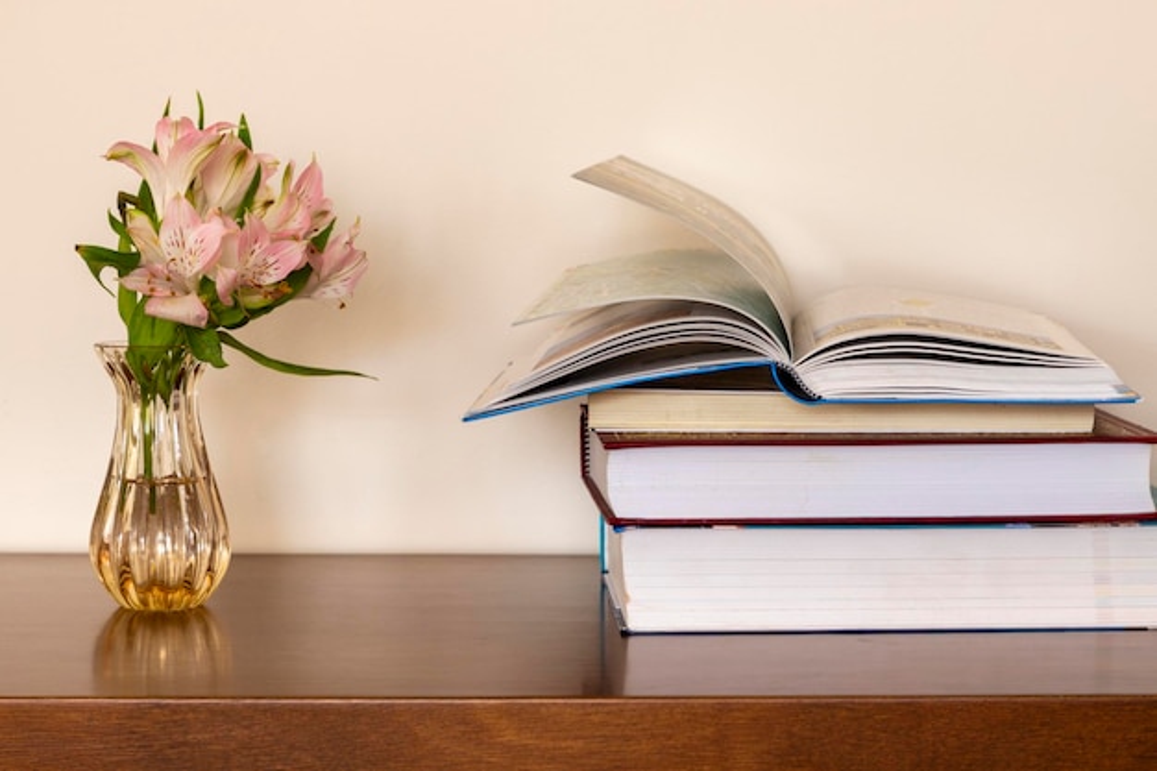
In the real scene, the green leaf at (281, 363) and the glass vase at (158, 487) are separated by 0.11 metres, point to point.
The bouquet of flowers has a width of 0.17 metres.
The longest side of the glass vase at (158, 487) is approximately 0.15 metres.
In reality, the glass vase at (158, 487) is 0.07 metres wide.
